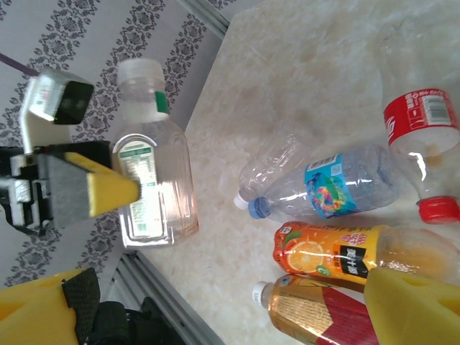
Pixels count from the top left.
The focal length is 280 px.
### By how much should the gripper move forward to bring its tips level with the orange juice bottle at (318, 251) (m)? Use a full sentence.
Along the tool axis, the orange juice bottle at (318, 251) sits beyond the tool tip by 0.165m.

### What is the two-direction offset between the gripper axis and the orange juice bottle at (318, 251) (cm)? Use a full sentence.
In the gripper's own frame, pointing the fingers straight at the orange juice bottle at (318, 251) calls for a shift of 9.4cm right and 12.9cm down.

